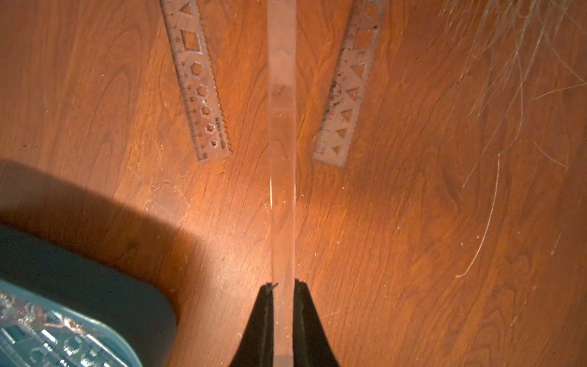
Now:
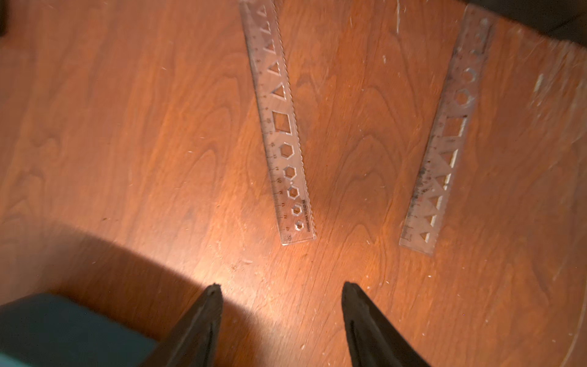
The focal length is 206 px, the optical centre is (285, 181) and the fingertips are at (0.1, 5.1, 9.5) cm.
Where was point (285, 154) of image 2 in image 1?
[196, 73]
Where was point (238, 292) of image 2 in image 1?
[159, 210]
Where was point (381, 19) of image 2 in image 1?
out of view
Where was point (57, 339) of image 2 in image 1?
out of view
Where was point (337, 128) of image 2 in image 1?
[248, 45]
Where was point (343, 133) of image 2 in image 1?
[254, 50]
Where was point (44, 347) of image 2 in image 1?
out of view
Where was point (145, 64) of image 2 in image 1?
out of view
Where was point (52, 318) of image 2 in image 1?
out of view
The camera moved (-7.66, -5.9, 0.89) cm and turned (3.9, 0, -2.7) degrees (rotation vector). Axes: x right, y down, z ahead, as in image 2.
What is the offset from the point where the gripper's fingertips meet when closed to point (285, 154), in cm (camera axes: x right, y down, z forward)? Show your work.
In image 1: (196, 73)
Lens distortion: small
With the camera's turn undone = (196, 73) rotated by (-3.9, 0, 2.7) degrees = (204, 86)
Shift in x = 204 - 285 = -81 px
Pixels from centre = 204 - 285 = -81 px
Depth = (focal length · move right - pixels from centre · move ahead) / shift = (206 · (-7.66) - (-81) · 0.89) / (-81) = (-1577.96 - (-72.09)) / (-81) = -1505.87 / (-81) = 18.6 cm
Right of the camera ≈ -0.1 cm
Down from the camera ≈ -2.3 cm
Offset = (right, down, depth) - fingertips = (-0.1, -2.3, 18.6) - (0.1, 5.1, 9.5) = (-0.2, -7.4, 9.1) cm
Between the fingers? no
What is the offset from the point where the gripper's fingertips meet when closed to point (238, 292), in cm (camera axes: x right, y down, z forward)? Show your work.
In image 1: (159, 210)
Lens distortion: small
With the camera's turn undone = (159, 210) rotated by (-3.9, 0, 2.7) degrees = (156, 218)
Shift in x = 156 - 238 = -82 px
Pixels from centre = 156 - 285 = -129 px
Depth = (focal length · move right - pixels from centre · move ahead) / shift = (206 · (-7.66) - (-129) · 0.89) / (-82) = (-1577.96 - (-114.81)) / (-82) = -1463.15 / (-82) = 17.8 cm
Right of the camera ≈ -4.1 cm
Down from the camera ≈ 9.0 cm
Offset = (right, down, depth) - fingertips = (-4.1, 9.0, 17.8) - (0.1, 5.1, 9.5) = (-4.2, 3.9, 8.3) cm
Between the fingers? no
